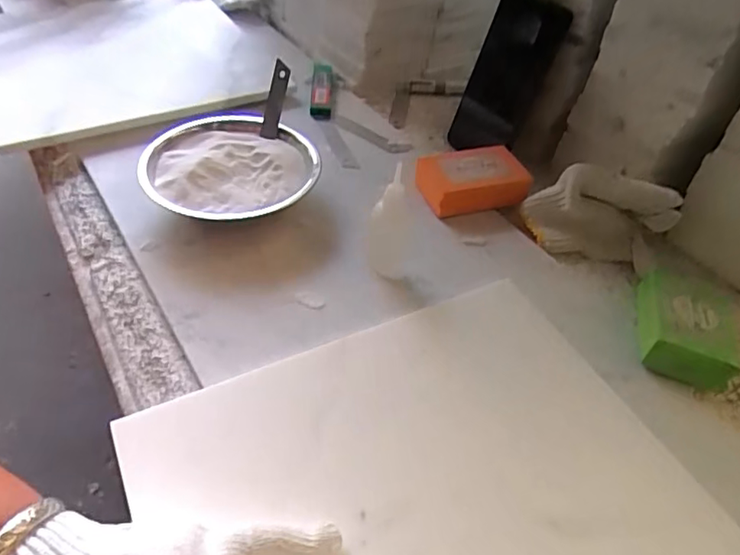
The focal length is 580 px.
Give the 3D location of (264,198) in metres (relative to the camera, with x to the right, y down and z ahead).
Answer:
(-0.088, -0.066, 0.480)

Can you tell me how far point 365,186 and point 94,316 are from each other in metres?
0.285

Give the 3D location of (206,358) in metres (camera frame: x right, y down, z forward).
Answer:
(-0.115, 0.057, 0.405)

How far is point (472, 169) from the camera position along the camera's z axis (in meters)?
0.526

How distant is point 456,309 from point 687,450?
0.177 meters

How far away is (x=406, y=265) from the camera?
462 millimetres

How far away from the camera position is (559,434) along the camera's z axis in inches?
14.52

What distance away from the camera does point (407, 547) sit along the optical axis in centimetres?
31.1

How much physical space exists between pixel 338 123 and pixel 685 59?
1.118ft

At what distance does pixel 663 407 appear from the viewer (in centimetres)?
40.0

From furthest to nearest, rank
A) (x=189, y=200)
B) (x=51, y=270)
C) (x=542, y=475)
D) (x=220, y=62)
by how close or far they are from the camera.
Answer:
(x=51, y=270)
(x=220, y=62)
(x=189, y=200)
(x=542, y=475)

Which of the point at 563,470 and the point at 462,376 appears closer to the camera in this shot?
the point at 563,470

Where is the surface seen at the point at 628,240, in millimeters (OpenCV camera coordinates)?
(225, -32, 501)

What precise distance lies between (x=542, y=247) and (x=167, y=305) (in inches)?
12.63

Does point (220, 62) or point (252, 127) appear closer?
point (252, 127)

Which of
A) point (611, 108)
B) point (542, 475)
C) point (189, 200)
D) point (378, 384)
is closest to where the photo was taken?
point (542, 475)

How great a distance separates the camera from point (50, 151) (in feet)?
1.847

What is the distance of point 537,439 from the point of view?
0.365 m

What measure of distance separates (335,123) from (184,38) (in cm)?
25.3

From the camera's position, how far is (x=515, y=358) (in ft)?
1.327

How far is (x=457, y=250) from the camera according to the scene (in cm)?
48.9

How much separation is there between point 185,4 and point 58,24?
0.526 feet

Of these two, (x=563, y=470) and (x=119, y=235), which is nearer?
(x=563, y=470)
